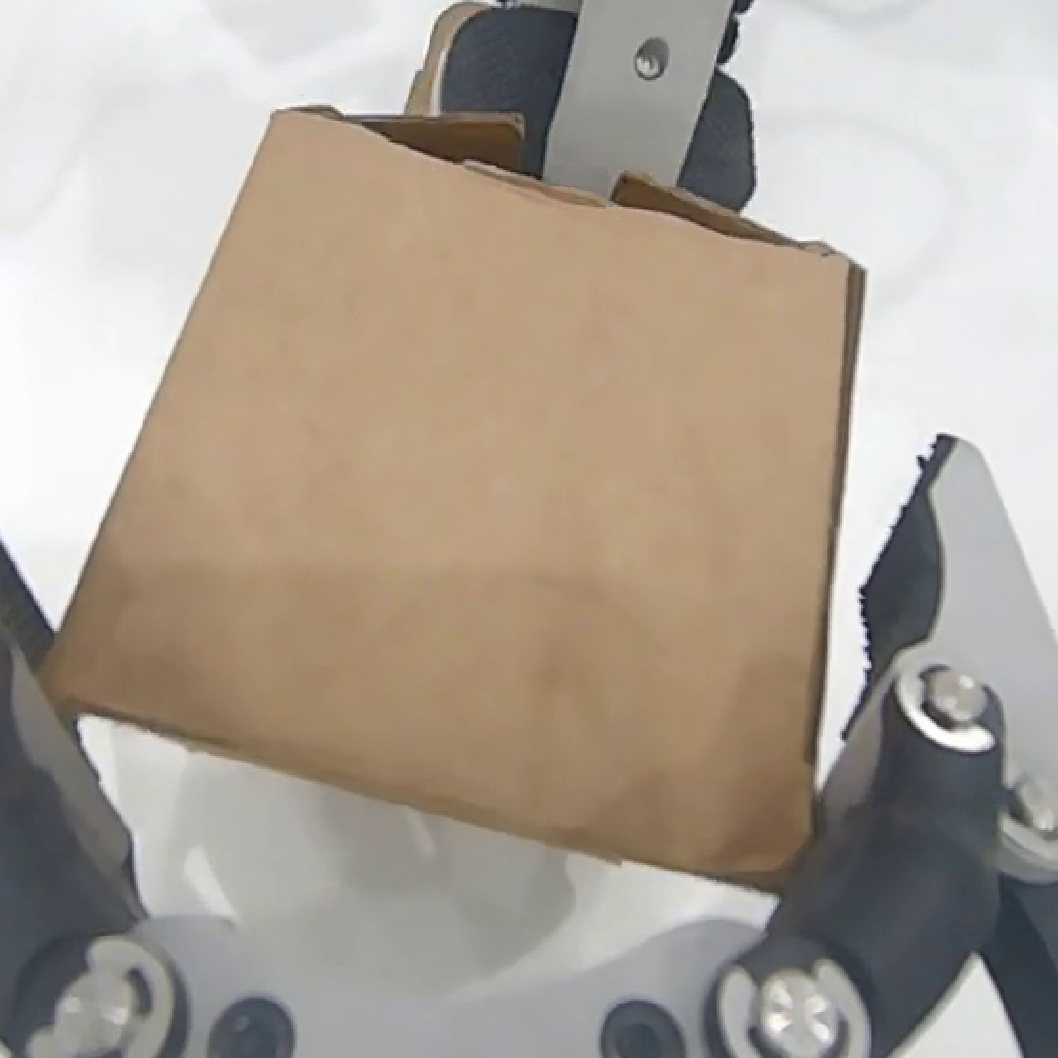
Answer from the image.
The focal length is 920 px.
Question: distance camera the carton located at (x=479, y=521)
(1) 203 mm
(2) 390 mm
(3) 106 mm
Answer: 3

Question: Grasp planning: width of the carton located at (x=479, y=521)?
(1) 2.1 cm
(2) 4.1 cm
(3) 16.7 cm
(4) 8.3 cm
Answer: 4

